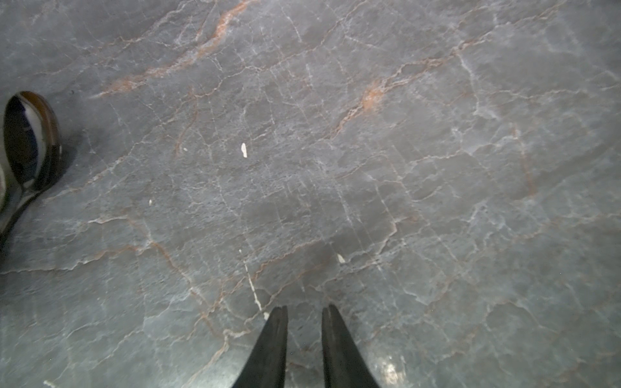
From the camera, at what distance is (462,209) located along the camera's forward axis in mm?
122

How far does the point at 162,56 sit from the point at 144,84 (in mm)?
22

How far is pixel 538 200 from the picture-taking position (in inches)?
4.76

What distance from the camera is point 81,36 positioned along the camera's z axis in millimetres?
156

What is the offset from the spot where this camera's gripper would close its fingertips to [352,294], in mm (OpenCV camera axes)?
(25, 0, 21)

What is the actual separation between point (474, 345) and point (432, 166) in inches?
3.48

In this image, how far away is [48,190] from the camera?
13.5 cm

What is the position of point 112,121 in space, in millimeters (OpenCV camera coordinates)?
(-126, -44, 142)

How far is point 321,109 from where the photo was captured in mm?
137

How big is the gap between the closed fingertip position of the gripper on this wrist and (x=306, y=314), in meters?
0.022

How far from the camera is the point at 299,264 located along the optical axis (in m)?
0.120

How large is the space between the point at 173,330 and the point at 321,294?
82 millimetres

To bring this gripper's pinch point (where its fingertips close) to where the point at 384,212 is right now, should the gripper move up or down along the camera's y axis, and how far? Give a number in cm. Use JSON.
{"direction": "up", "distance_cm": 4.0}

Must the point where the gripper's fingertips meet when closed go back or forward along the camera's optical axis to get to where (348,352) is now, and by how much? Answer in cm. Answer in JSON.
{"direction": "back", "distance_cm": 2.8}

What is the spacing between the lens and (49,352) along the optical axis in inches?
4.63

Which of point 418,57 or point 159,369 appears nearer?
point 159,369

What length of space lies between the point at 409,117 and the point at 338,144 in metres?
0.046

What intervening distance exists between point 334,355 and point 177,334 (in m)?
0.094

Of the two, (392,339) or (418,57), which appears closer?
(392,339)

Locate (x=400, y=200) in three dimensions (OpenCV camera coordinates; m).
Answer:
(0.055, 0.004, 0.124)

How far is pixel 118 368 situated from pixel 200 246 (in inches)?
2.77

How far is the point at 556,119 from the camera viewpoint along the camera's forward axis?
129mm

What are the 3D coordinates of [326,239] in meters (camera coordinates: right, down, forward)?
(0.012, 0.024, 0.122)

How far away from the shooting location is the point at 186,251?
0.125 metres
